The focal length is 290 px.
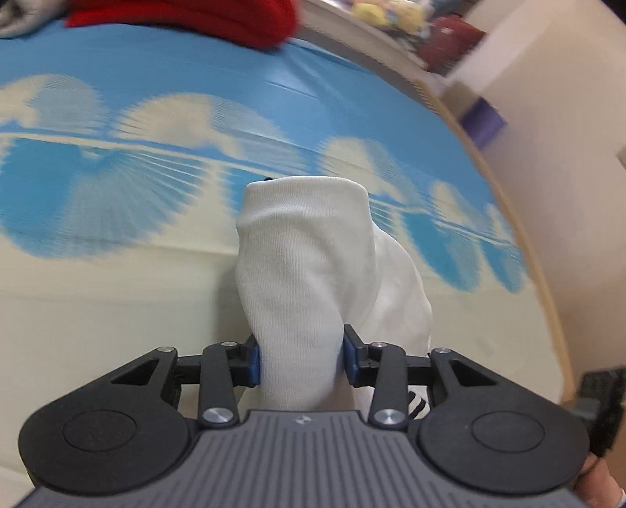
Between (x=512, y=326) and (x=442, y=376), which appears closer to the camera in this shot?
(x=442, y=376)

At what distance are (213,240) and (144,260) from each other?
0.074m

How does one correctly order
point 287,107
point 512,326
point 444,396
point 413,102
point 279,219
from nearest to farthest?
point 444,396 < point 279,219 < point 287,107 < point 512,326 < point 413,102

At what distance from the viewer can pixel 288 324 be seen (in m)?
0.127

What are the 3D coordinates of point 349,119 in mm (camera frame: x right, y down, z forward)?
(79, -312, 578)

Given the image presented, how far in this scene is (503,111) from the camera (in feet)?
3.867

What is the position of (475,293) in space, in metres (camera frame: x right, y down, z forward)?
(0.320, 0.058, 0.514)

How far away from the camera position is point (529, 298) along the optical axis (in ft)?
2.297

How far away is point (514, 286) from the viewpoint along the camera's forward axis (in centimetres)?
66.3

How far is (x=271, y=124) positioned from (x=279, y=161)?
0.289 feet

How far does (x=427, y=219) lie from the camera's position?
537mm

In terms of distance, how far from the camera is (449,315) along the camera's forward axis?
43.3 centimetres

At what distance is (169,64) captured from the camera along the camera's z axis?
37.5 cm

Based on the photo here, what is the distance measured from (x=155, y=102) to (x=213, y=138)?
0.112 m

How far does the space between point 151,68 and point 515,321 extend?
0.914m

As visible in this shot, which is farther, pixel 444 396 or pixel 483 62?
pixel 483 62

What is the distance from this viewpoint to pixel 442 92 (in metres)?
1.282

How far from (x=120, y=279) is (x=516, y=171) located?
1.585m

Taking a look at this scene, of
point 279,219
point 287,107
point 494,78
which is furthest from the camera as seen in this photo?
point 494,78

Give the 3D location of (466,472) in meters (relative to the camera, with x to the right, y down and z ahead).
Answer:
(0.030, 0.040, 0.040)

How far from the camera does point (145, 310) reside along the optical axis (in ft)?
0.695

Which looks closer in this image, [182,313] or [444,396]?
[444,396]

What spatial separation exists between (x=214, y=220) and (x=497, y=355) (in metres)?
0.532
